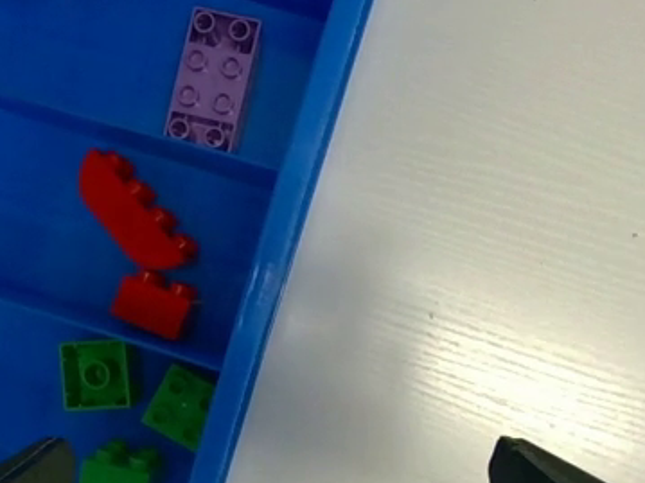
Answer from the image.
Input: If the photo were rotated 360 degrees, which side would the green brick at (178, 412) end up on, left or right? Answer in JSON.
Output: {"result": "left"}
Input: To get rid of the purple brick at (218, 61) with a single half-width crop, which side should I cut away, right or left? Answer in JSON.
Output: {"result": "left"}
